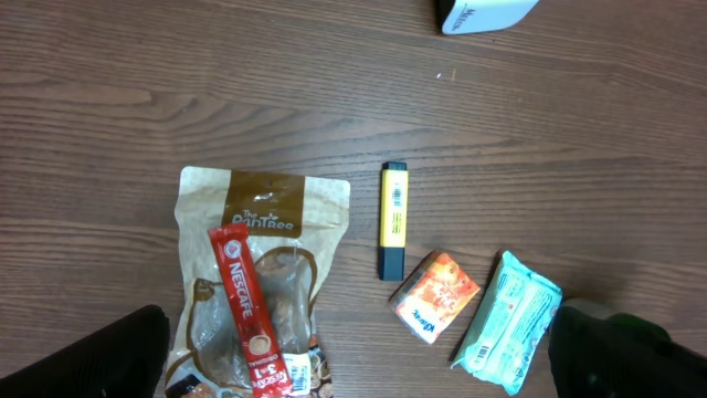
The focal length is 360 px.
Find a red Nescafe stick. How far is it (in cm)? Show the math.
Pixel: (271, 380)
Edges: (234, 316), (266, 307)
Apparent size = sqrt((266 - 234)^2 + (316 - 307)^2) = 33 px
True size: about 2.8 cm
Depth = focal length * true size / apparent size = 360 * 2.8 / 33 = 30.5 cm
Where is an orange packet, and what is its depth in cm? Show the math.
Pixel: (433, 296)
Edges: (406, 325), (459, 267)
Apparent size = sqrt((459 - 406)^2 + (325 - 267)^2) = 79 px
True size: about 7.6 cm
Depth = focal length * true size / apparent size = 360 * 7.6 / 79 = 34.6 cm
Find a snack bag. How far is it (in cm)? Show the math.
Pixel: (521, 300)
Edges: (479, 309), (541, 338)
Apparent size = sqrt((541 - 479)^2 + (338 - 309)^2) = 68 px
True size: about 7.1 cm
Depth = focal length * true size / apparent size = 360 * 7.1 / 68 = 37.6 cm
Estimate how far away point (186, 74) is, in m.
0.331
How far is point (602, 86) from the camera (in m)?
0.407
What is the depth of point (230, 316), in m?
0.311
